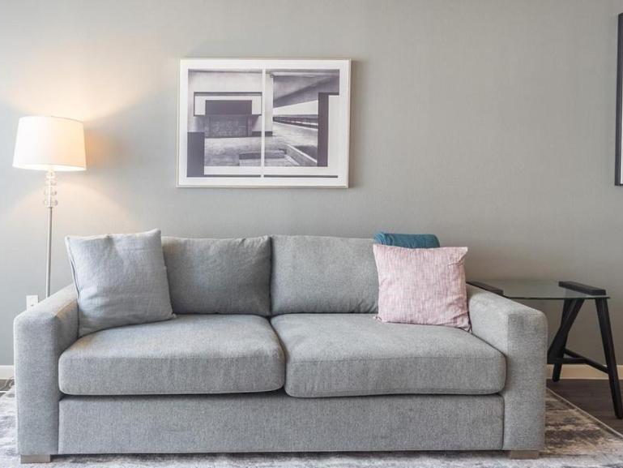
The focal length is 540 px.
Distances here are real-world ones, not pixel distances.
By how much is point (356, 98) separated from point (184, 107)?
101cm

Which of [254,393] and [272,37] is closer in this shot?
[254,393]

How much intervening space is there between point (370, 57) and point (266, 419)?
2131 millimetres

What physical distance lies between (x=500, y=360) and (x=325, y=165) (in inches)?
59.7

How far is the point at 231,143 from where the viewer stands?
10.4 feet

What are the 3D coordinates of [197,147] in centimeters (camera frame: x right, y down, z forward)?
(-67, -51, 315)

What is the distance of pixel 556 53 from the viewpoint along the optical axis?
10.8 ft

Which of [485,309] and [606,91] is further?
[606,91]

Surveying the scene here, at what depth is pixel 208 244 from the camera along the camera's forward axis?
2.83m

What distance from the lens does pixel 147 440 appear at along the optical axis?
2098mm

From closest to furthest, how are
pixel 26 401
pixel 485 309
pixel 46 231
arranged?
1. pixel 26 401
2. pixel 485 309
3. pixel 46 231

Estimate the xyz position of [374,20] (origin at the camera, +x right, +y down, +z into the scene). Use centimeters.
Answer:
(37, -125, 321)

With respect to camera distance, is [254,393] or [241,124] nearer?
[254,393]

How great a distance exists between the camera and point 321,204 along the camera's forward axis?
3.24m

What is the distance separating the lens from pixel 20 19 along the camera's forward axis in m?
3.07

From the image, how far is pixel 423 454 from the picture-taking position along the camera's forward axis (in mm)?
2281

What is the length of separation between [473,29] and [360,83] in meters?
0.74

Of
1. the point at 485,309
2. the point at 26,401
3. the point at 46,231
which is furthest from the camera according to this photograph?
the point at 46,231

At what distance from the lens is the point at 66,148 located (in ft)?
9.14

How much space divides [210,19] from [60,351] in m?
2.05

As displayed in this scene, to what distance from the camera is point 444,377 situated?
7.16ft

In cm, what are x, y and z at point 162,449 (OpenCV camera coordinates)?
(-58, 84, 211)

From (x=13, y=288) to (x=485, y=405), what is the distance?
263cm
